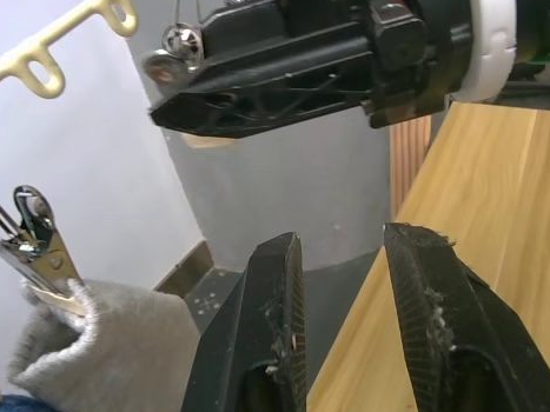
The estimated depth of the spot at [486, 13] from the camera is 125 millimeters.
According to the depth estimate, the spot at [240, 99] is 135 millimeters from the camera.
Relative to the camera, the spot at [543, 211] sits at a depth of 392 millimeters.
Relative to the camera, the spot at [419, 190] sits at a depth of 439 millimeters.
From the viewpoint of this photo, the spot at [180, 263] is 1248 millimeters away.
